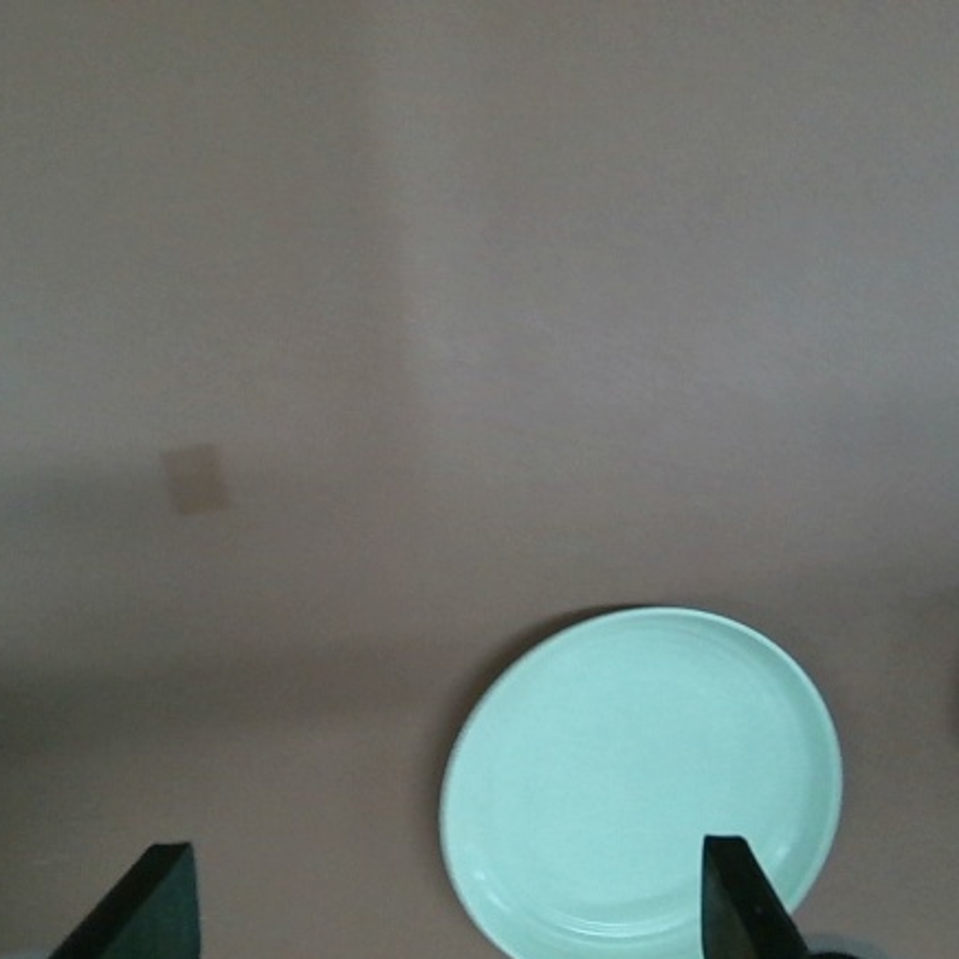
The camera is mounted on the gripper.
forward distance from fingertips along the gripper's pointing direction to the mint-green plate at (649, 731): 25.7 cm
the mint-green plate at (649, 731) left-right relation to gripper: right
